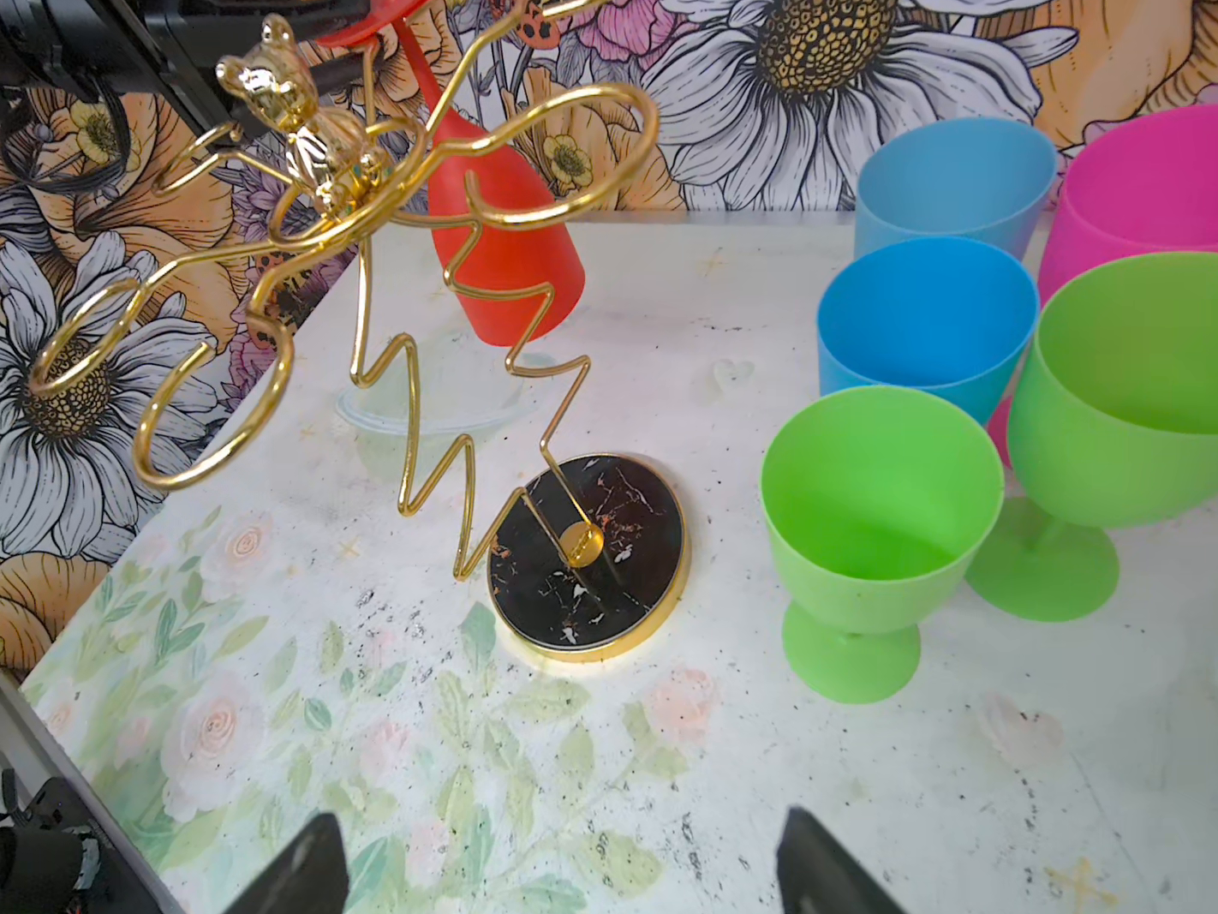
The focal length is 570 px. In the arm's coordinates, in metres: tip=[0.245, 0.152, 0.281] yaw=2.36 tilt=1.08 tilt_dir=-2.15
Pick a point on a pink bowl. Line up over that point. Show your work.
Pink bowl: pixel (1201, 178)
Spot straight below the gripper: (732, 890)
Offset right in the picture ~ 0.264 m
Offset up in the picture ~ 0.249 m
Picture right, in the arm's axes = (cos(yaw), sin(yaw)) = (cos(2.36), sin(2.36)) = (-0.710, 0.704)
Picture up, in the arm's axes = (-sin(yaw), cos(yaw)) = (-0.704, -0.710)
Move = offset right * picture right + offset up * picture up = 0.264 * (-0.710, 0.704) + 0.249 * (-0.704, -0.710) = (-0.363, 0.009) m
Goal = tip + move = (0.245, 0.152) + (-0.363, 0.009) = (-0.118, 0.161) m
Distance to move = sqrt((-0.363)**2 + 0.009**2) = 0.363 m
Already lined up (within 0.02 m)? 0.363 >= 0.02, so no
